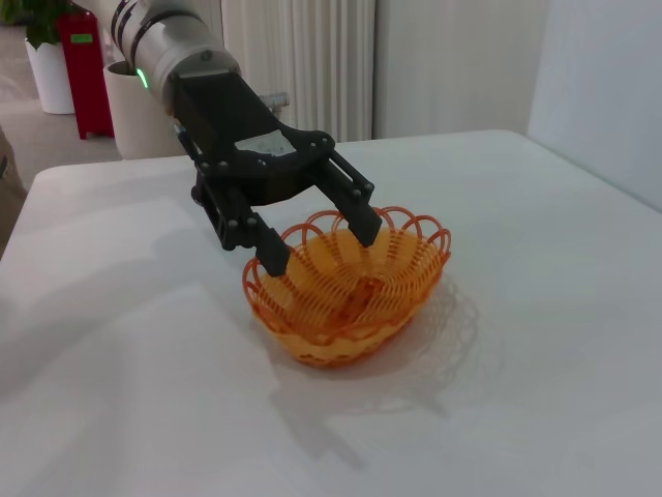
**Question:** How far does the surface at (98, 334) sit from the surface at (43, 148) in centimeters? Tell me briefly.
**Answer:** 246.5 cm

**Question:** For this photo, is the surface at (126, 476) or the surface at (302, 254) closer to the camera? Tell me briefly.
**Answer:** Should be the surface at (126, 476).

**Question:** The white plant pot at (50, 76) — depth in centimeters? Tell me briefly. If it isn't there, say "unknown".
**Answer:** 285.5 cm or so.

